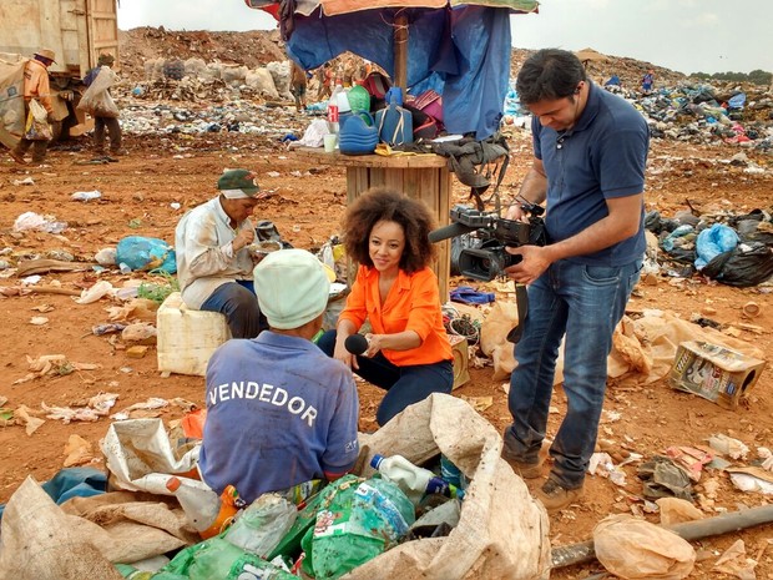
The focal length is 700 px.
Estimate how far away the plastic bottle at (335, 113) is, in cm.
530.5
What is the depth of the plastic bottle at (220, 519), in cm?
222.1
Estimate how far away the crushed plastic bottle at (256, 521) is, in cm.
206.2
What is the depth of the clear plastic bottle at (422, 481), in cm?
232.6
